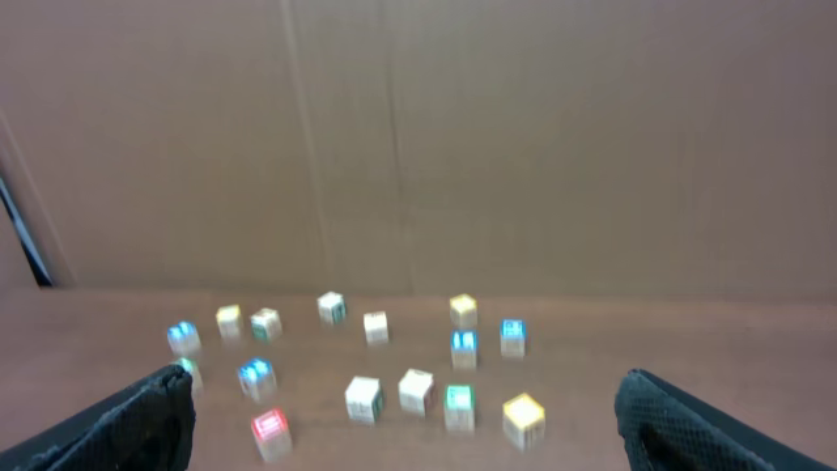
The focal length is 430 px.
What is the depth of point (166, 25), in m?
0.643
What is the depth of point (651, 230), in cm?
59.2
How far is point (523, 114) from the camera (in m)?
0.572
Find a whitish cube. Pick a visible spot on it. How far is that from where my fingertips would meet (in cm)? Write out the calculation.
Where the fingertips would meet: pixel (413, 389), depth ≈ 9.5 cm
Whitish cube: pixel (525, 419), depth ≈ 40.0 cm
Forward = object depth − fingertip depth = 40.0 − 9.5 = 30.5 cm
Right of the fingertips ≈ 10.5 cm
Down from the fingertips ≈ 14.1 cm
Straight-line distance = √(forward² + right² + down²) = √(30.5² + 10.5² + 14.1²) = 35.2 cm
